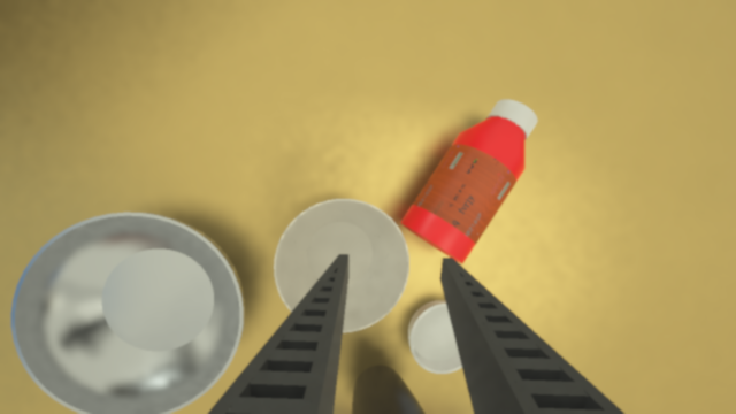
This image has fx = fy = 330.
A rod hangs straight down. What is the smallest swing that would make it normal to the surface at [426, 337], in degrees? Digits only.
0

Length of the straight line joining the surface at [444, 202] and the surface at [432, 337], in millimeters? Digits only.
113

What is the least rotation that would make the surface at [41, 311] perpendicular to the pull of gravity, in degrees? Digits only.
61

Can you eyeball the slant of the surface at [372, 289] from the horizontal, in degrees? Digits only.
53

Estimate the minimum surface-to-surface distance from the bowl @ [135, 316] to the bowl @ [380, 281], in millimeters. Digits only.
22

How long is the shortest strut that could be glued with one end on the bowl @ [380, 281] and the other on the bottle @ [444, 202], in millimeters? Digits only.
6

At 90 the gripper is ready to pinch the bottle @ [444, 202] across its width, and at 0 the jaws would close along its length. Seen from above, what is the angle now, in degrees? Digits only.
58

